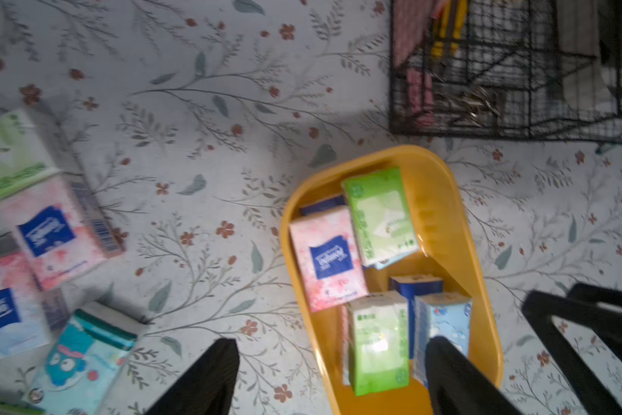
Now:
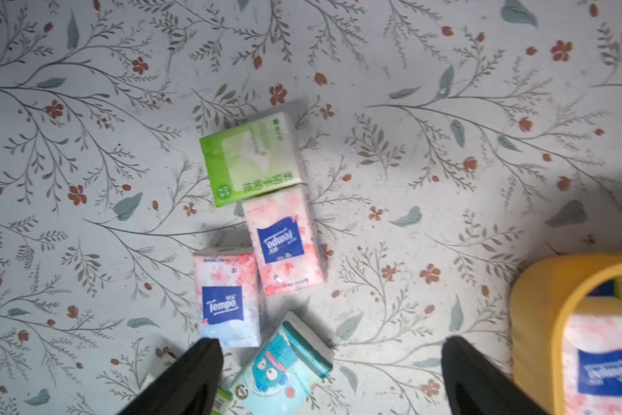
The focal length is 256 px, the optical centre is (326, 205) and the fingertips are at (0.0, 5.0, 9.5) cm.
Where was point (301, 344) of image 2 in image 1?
[97, 325]
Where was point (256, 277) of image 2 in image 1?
[30, 274]
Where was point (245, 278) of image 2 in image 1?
[14, 278]
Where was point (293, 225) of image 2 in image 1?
[57, 213]
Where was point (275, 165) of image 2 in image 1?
[22, 159]
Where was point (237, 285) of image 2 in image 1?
[4, 288]
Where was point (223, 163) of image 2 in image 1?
out of view
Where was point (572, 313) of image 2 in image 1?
[294, 220]
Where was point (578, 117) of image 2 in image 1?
[311, 81]
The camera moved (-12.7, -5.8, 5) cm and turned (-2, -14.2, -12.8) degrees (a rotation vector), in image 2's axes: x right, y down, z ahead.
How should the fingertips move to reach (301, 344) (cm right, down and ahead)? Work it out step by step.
Match in image 1: (97, 325)
Lens distortion: small
Without the rotation = (97, 325) rotated by (2, 14.2, 12.8) degrees = (178, 258)
Shift in x = 178 - 301 = -123 px
Pixels from centre = 178 - 326 = -148 px
Depth = (focal length * move right - pixels from centre * move ahead) / shift = (256 * (-12.7) - (-148) * 5) / (-123) = (-3251.2 - (-740)) / (-123) = -2511.2 / (-123) = 20.4 cm
Right of the camera ~ -2.1 cm
Down from the camera ~ 10.3 cm
From the fingertips = (right, down, depth) - fingertips = (-2.1, 10.3, 20.4) - (0.0, 5.0, 9.5) = (-2.1, 5.3, 10.9) cm
Would the fingertips close on that exact spot? no
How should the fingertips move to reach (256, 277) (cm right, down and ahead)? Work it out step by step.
Match in image 1: (30, 274)
Lens distortion: small
Without the rotation = (30, 274) rotated by (2, 14.2, 12.8) degrees = (143, 204)
Shift in x = 143 - 256 = -113 px
Pixels from centre = 143 - 326 = -183 px
Depth = (focal length * move right - pixels from centre * move ahead) / shift = (256 * (-12.7) - (-183) * 5) / (-113) = (-3251.2 - (-915)) / (-113) = -2336.2 / (-113) = 20.7 cm
Right of the camera ~ -5.7 cm
Down from the camera ~ 5.4 cm
From the fingertips = (right, down, depth) - fingertips = (-5.7, 5.4, 20.7) - (0.0, 5.0, 9.5) = (-5.7, 0.4, 11.2) cm
Would the fingertips close on that exact spot? no
